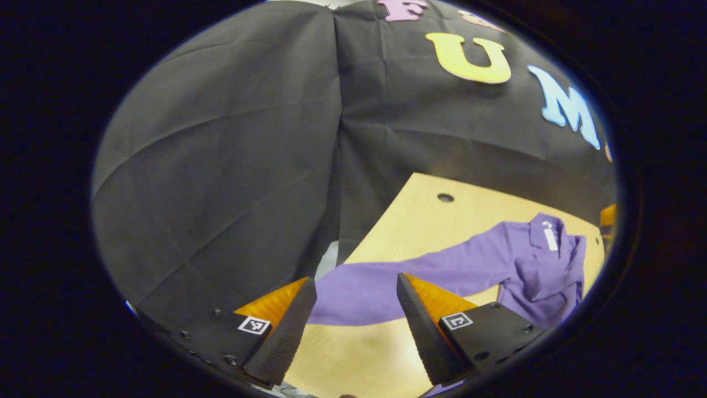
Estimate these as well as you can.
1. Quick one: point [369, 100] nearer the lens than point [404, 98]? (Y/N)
N
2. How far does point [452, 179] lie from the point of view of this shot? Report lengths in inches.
26.6
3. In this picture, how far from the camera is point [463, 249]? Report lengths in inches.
12.8
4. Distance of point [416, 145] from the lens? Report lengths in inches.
28.5
